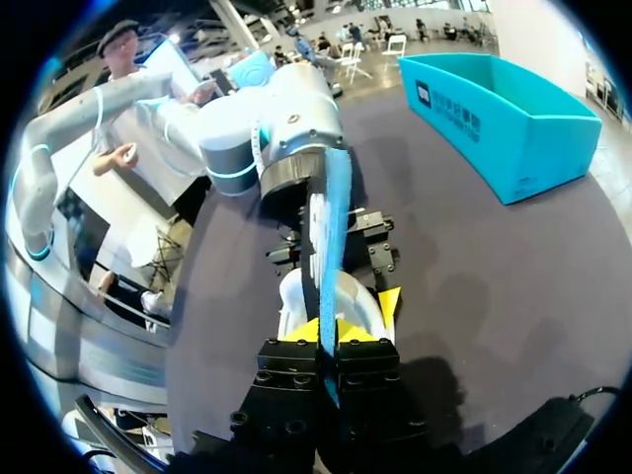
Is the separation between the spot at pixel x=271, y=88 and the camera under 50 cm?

Yep.

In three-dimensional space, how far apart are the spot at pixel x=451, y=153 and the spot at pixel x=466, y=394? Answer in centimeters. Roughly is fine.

35 cm.

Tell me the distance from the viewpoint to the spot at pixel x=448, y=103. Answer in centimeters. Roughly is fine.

24 cm.

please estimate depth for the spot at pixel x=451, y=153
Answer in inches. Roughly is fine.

11 in.

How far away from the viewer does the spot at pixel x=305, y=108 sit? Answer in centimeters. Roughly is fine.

21 cm.

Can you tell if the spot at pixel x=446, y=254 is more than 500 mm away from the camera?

Nope.

